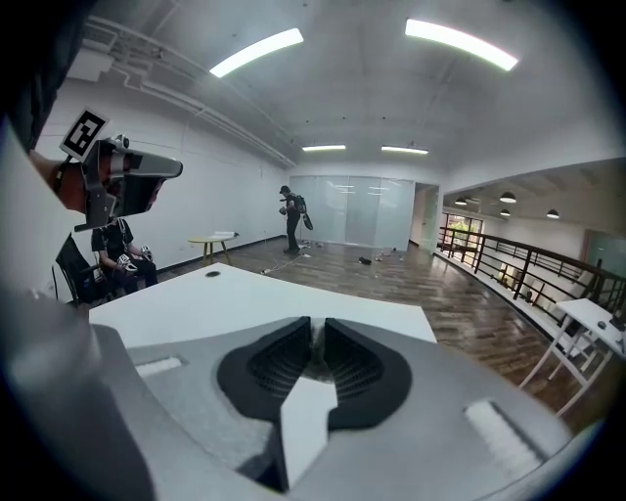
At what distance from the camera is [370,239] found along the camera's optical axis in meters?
4.519

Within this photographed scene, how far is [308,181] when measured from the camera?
4679mm

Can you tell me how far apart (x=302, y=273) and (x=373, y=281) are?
112.4cm

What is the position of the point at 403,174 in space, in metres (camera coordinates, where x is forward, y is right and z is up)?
(3.821, 2.566, 2.284)

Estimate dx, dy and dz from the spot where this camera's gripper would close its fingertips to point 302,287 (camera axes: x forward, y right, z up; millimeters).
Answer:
(398, -45, -73)

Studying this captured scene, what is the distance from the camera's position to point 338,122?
3.133 meters

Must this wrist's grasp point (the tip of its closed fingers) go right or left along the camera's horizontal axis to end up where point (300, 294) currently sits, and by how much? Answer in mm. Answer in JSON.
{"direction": "left", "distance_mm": 47}

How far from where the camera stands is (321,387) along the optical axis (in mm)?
179

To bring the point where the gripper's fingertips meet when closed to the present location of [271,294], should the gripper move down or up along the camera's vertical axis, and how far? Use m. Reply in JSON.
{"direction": "down", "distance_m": 0.082}

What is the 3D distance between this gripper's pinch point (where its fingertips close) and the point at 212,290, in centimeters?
46.4

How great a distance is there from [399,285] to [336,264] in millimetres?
1202

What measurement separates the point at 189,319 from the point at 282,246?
3791 millimetres

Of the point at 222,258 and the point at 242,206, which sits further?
the point at 242,206

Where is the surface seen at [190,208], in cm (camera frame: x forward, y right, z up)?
(213.1, -227.6, 75.0)

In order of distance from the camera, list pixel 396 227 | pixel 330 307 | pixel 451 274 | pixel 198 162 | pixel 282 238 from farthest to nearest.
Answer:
pixel 282 238 → pixel 396 227 → pixel 451 274 → pixel 198 162 → pixel 330 307

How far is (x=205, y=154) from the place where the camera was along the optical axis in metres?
2.128

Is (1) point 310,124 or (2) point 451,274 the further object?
(1) point 310,124

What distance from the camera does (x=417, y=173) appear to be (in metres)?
3.686

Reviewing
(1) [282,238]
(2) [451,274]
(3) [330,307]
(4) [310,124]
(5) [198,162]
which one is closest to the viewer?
(3) [330,307]

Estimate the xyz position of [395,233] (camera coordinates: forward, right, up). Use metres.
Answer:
(4.265, 2.395, 0.538)

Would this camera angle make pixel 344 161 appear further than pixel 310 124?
Yes

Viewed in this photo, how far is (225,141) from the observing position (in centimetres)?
243.4

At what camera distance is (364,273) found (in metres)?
2.529

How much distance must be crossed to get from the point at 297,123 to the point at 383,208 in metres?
3.485

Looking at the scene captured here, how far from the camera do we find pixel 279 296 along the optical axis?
1.435 feet

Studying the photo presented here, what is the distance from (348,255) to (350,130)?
345.3 cm

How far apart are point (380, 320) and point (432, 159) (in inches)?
212.51
